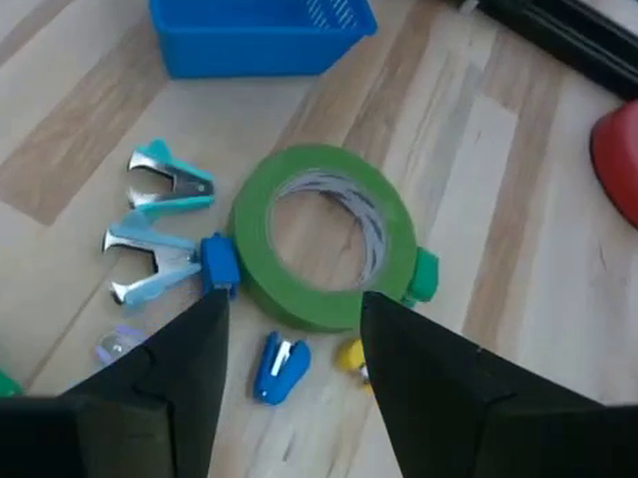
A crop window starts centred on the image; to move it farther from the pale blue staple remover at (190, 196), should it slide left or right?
Right.
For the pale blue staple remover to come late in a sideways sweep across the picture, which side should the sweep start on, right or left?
Right.
